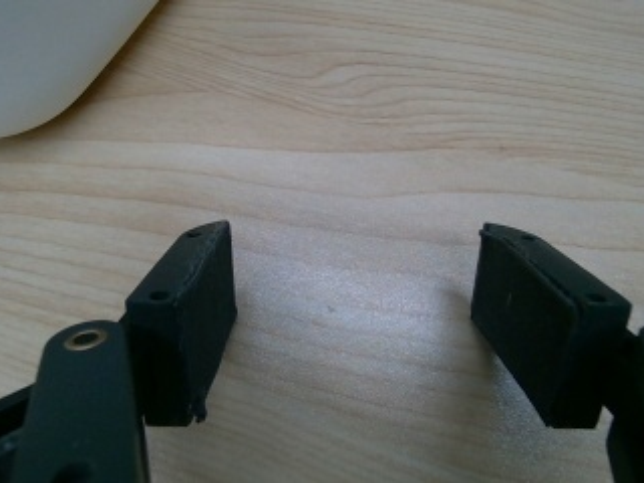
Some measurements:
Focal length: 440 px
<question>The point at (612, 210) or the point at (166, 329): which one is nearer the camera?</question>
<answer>the point at (166, 329)</answer>
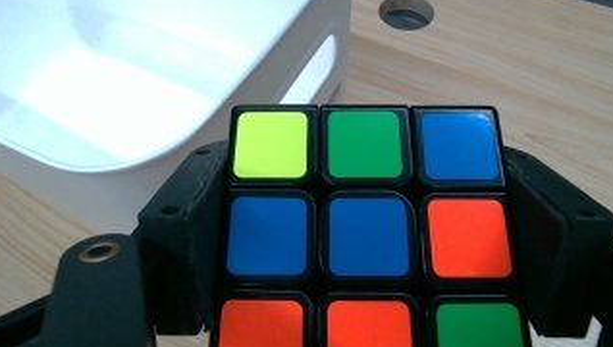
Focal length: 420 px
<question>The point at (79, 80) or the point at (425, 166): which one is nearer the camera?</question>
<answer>the point at (425, 166)</answer>
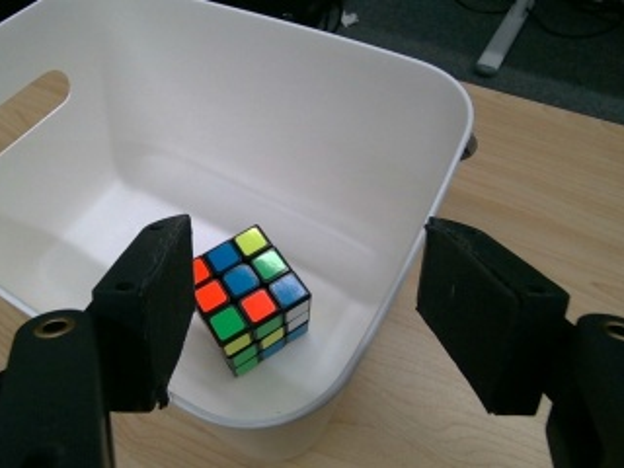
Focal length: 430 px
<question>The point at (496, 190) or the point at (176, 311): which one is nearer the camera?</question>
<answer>the point at (176, 311)</answer>
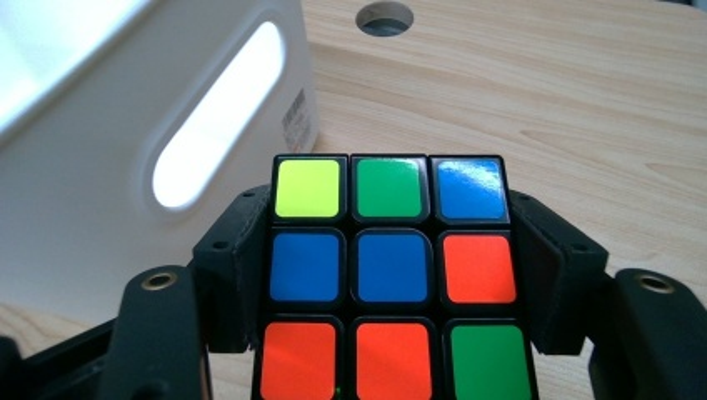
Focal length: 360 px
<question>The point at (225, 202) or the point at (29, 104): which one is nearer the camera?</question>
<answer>the point at (29, 104)</answer>
